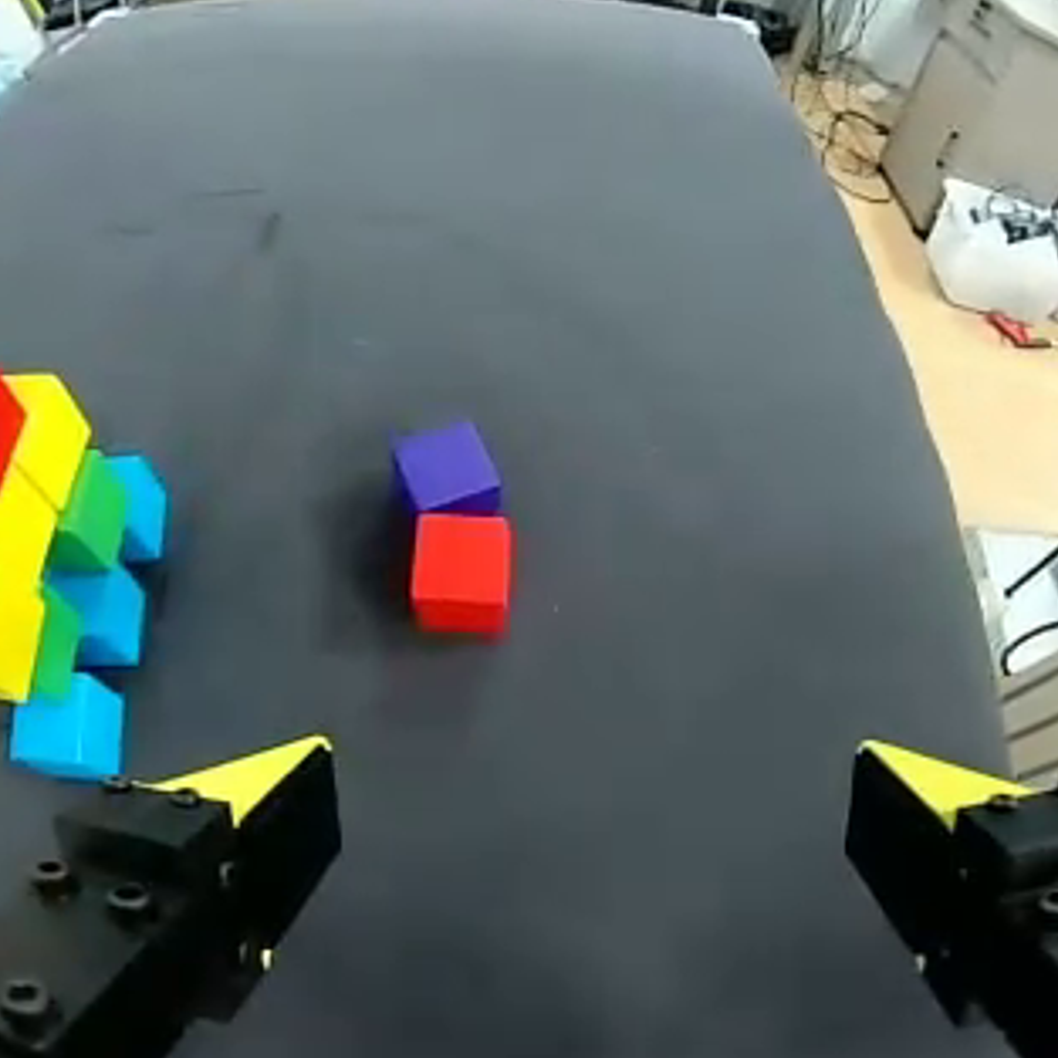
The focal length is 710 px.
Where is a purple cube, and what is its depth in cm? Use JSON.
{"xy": [447, 474], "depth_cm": 23.9}
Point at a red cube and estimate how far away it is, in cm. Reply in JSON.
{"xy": [464, 552], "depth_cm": 22.5}
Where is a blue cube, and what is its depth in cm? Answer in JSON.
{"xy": [65, 738], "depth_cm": 16.7}
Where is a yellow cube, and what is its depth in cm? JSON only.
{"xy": [59, 434], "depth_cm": 17.0}
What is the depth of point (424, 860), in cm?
19.8
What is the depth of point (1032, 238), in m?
1.570
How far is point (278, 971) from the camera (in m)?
0.169
